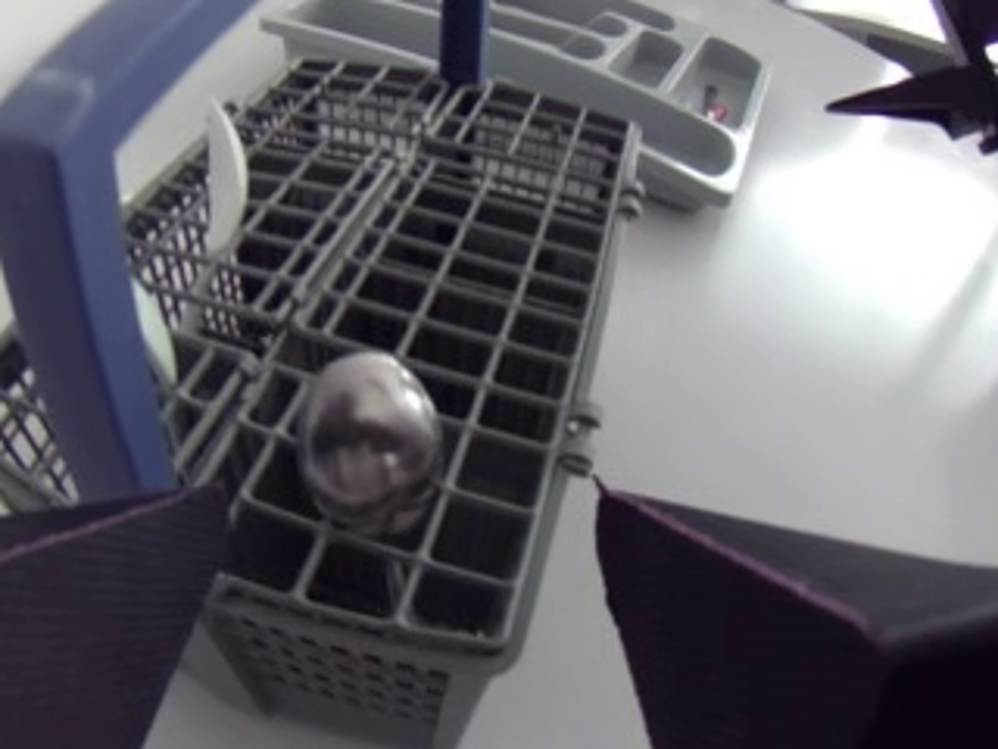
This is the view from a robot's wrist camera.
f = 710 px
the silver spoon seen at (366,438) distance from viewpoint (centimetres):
12
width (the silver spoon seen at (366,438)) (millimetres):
25
